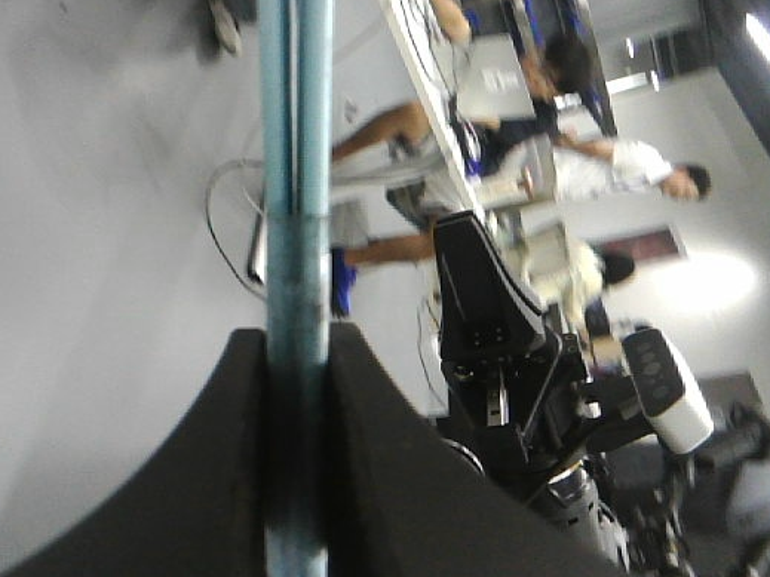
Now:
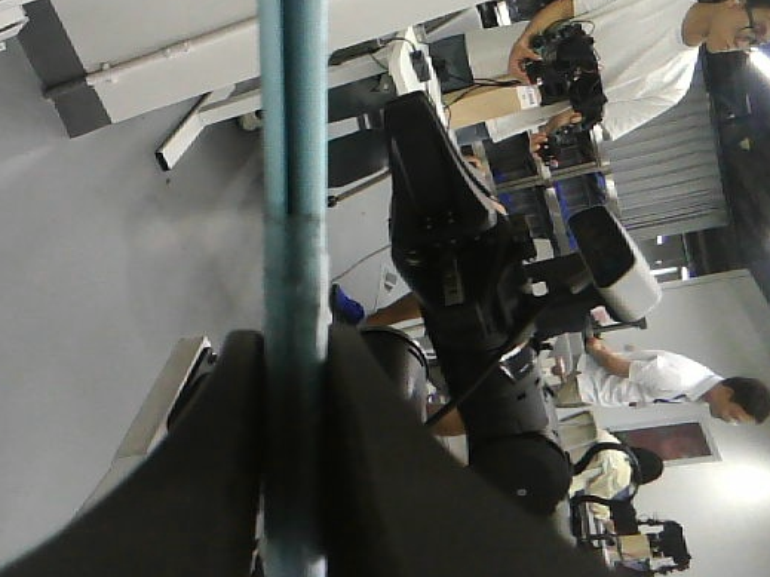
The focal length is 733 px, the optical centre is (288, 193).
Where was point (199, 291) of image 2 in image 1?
[122, 134]
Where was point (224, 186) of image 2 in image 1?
[141, 14]
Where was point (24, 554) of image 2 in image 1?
on the gripper
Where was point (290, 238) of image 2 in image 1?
moved
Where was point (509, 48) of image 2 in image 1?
out of view
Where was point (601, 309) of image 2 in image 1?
moved
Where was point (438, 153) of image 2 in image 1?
moved
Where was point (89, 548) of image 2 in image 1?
on the gripper
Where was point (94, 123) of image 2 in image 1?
out of view
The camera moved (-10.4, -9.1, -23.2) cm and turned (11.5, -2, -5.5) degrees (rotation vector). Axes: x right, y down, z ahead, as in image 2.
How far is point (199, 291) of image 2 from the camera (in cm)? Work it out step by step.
In image 1: (122, 134)
Lens distortion: small
With the camera's turn undone = (122, 134) rotated by (-11.5, 2, 5.5) degrees = (148, 267)
Shift in x = 148 − 199 = -51 px
Pixels from centre = 148 − 288 = -140 px
Depth = (focal length × move right − pixels from centre × move ahead) ÷ shift = (733 × (-10.4) − (-140) × (-23.2)) ÷ (-51) = (-7623.2 − 3248) ÷ (-51) = -10871.2 ÷ (-51) = 213.2 cm
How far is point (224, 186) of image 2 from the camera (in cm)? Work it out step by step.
In image 1: (141, 14)
Lens distortion: small
With the camera's turn undone = (141, 14) rotated by (-11.5, 2, 5.5) degrees = (182, 153)
Shift in x = 182 − 224 = -42 px
Pixels from centre = 182 − 288 = -106 px
Depth = (focal length × move right − pixels from centre × move ahead) ÷ shift = (733 × (-10.4) − (-106) × (-23.2)) ÷ (-42) = (-7623.2 − 2459.2) ÷ (-42) = -10082.4 ÷ (-42) = 240.1 cm
